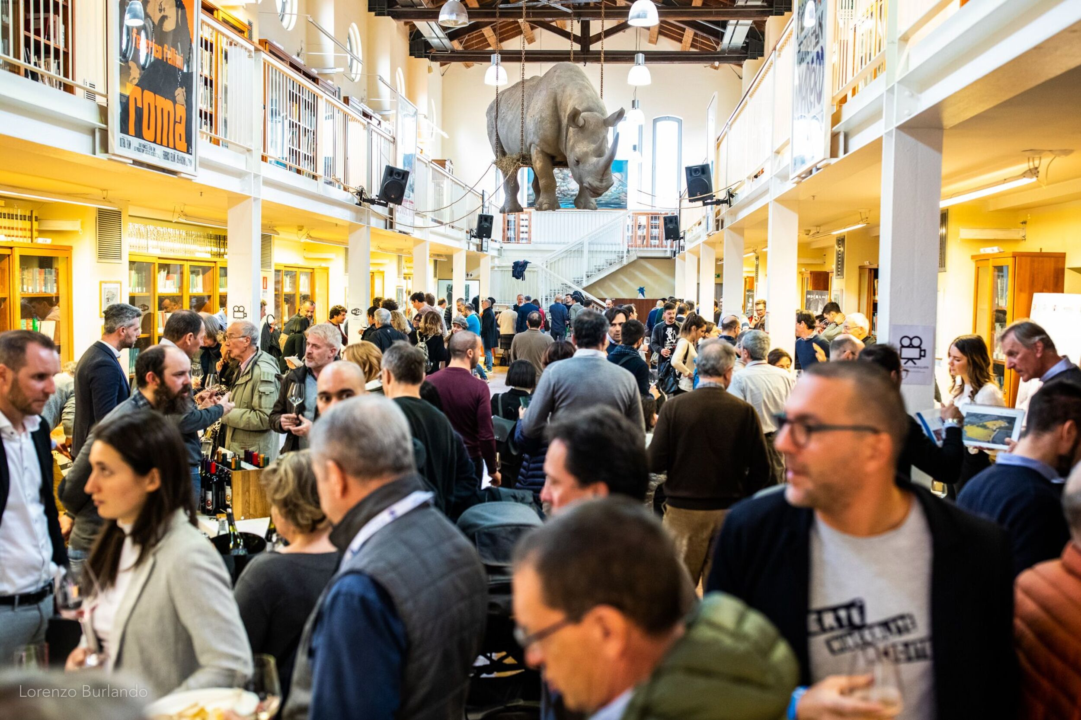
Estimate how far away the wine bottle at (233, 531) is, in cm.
357.4
